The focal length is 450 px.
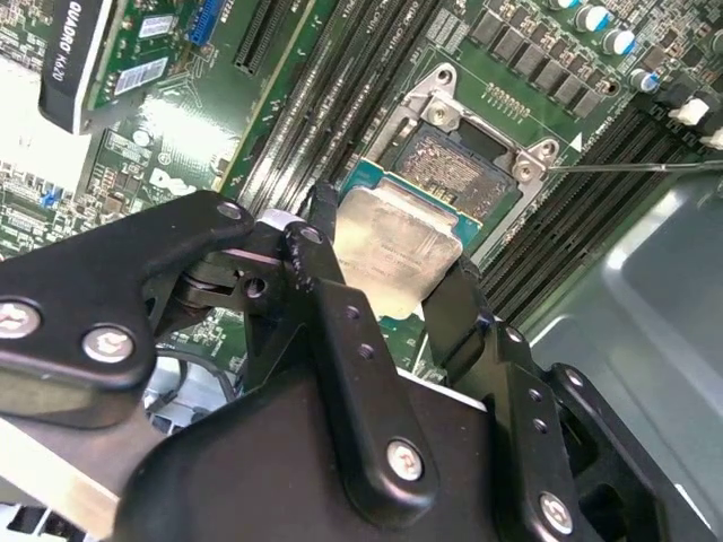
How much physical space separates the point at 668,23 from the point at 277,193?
0.17 m

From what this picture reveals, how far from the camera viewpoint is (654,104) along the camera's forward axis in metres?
0.17

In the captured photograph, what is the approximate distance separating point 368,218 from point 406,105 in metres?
0.07

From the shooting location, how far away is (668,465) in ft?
0.52

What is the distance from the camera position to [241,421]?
0.206ft

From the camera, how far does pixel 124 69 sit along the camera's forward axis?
0.380 feet

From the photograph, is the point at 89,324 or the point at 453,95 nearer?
the point at 89,324

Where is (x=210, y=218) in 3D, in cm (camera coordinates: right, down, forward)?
(-3.2, -1.1, 9.8)

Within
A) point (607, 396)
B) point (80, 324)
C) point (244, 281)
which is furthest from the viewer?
point (607, 396)

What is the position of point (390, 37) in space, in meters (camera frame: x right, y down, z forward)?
(0.012, -0.086, 0.166)

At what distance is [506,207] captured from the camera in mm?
205

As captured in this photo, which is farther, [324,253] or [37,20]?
[37,20]

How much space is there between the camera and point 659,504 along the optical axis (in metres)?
0.08

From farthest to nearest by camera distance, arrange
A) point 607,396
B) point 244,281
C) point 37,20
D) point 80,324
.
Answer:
point 607,396
point 37,20
point 244,281
point 80,324

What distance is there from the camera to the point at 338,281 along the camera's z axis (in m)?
0.10

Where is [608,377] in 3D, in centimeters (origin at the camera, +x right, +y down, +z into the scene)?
(10.8, 4.7, 19.4)

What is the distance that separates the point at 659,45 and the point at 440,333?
0.476ft

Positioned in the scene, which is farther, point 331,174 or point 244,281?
point 331,174

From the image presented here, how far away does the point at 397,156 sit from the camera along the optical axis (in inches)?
7.48

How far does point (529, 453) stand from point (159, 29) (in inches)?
5.46

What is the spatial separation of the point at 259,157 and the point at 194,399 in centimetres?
17.5

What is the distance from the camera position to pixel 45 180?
0.19 m

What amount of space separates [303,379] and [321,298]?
1.7 centimetres
